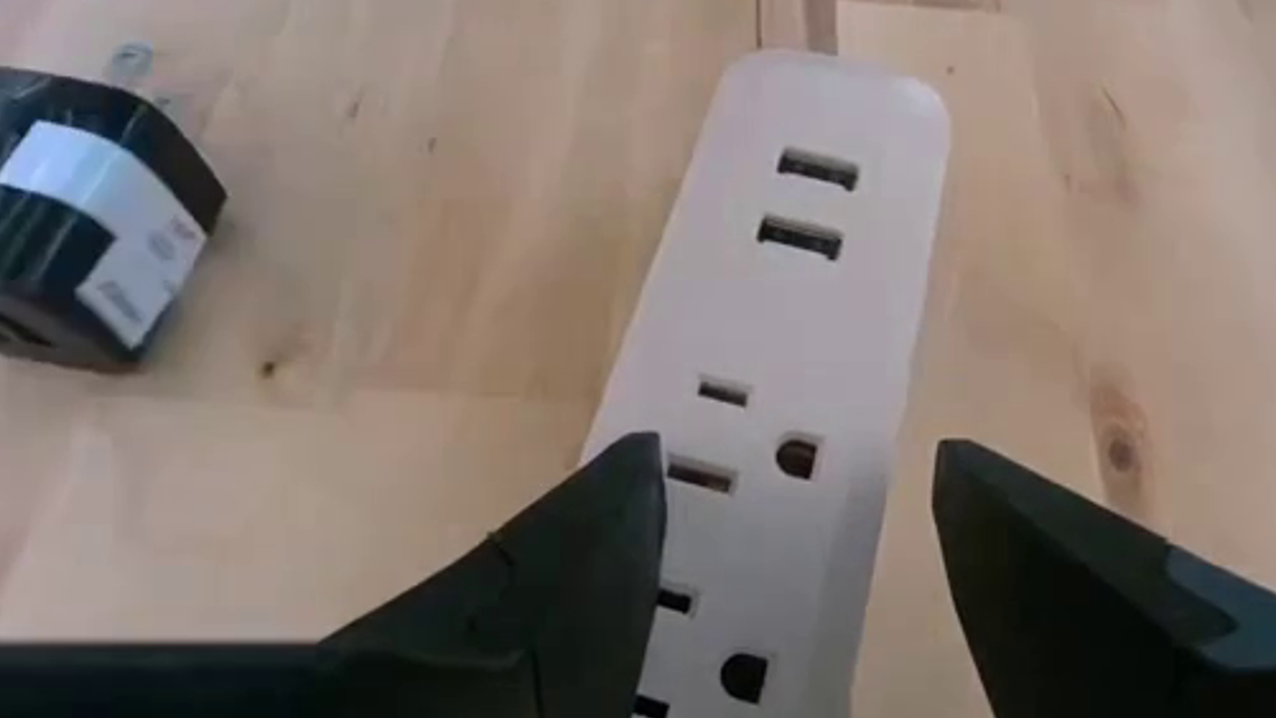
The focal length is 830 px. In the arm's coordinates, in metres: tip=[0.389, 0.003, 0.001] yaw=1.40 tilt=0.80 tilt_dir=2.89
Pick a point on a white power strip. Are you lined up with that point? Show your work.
White power strip: at (760, 373)
Going straight down, the gripper lands at: (804, 485)
Error right in the image ≈ -0.006 m
Error up in the image ≈ 0.016 m
Image right, in the arm's axes = (cos(yaw), sin(yaw)) = (cos(1.40), sin(1.40)) = (0.170, 0.985)
Image up, in the arm's axes = (-sin(yaw), cos(yaw)) = (-0.985, 0.170)
Move = error right × image right + error up × image up = -0.006 × (0.170, 0.985) + 0.016 × (-0.985, 0.170) = (-0.017, -0.003) m
Goal = tip + move = (0.389, 0.003) + (-0.017, -0.003) = (0.372, 0.000) m
Distance to move = √((-0.017)² + (-0.003)²) = 0.017 m
Lined up (within 0.02 m)? 0.017 < 0.02, so yes
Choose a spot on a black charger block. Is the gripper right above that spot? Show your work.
Black charger block: at (64, 187)
Going straight down, the gripper lands at: (804, 485)
Error right in the image ≈ -0.123 m
Error up in the image ≈ 0.054 m
Image right, in the arm's axes = (cos(yaw), sin(yaw)) = (cos(1.40), sin(1.40)) = (0.170, 0.985)
Image up, in the arm's axes = (-sin(yaw), cos(yaw)) = (-0.985, 0.170)
Move = error right × image right + error up × image up = -0.123 × (0.170, 0.985) + 0.054 × (-0.985, 0.170) = (-0.074, -0.112) m
Goal = tip + move = (0.389, 0.003) + (-0.074, -0.112) = (0.315, -0.109) m
Distance to move = √((-0.074)² + (-0.112)²) = 0.134 m
Lined up (within 0.02 m)? 0.134 ≥ 0.02, so no
